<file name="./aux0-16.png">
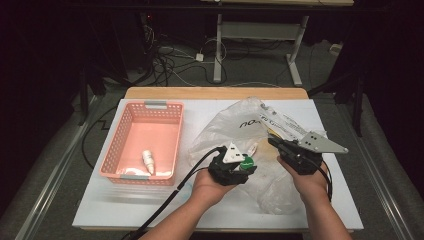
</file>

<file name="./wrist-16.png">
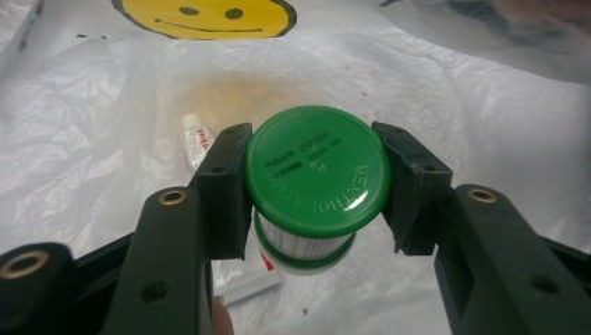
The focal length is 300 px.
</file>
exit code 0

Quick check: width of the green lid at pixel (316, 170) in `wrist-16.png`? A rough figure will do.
4 cm
